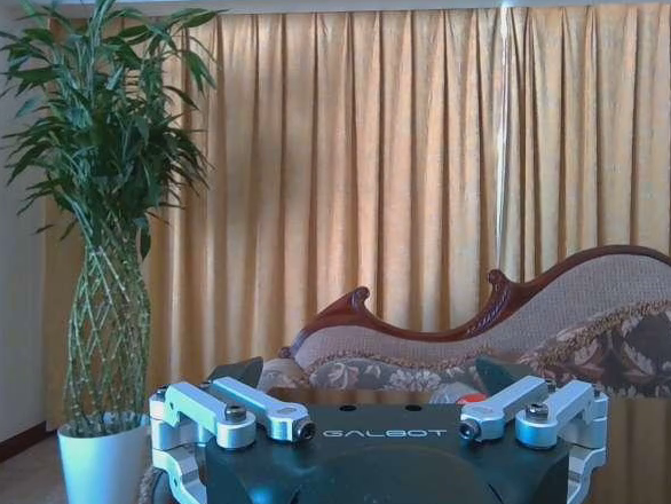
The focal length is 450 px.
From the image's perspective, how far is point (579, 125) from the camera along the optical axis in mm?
2341

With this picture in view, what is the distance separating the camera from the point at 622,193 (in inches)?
91.00

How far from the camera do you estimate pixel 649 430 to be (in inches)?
20.80

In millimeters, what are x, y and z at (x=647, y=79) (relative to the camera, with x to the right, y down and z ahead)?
(1633, -903, 2306)

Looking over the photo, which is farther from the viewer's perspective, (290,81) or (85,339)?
(290,81)

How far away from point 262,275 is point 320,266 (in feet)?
1.042

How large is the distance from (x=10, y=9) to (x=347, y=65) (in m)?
1.724

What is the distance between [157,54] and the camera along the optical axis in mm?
1931

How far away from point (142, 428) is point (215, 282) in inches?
34.21

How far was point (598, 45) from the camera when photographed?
234.3 cm

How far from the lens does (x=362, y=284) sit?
2.404m

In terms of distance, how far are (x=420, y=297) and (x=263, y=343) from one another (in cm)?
89.0

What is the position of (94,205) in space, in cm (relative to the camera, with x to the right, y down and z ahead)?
(-93.1, -17.9, 176.0)

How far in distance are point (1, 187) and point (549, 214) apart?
9.145 feet

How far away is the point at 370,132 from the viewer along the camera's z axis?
2.404 metres

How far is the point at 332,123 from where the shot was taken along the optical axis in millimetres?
2433

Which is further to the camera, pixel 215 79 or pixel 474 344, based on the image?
pixel 215 79

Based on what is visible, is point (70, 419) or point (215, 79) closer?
point (70, 419)

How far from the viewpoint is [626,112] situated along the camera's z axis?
91.22 inches

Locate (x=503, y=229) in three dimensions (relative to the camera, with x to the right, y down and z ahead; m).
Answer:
(0.876, -0.116, 2.323)

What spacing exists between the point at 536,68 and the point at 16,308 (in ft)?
9.832
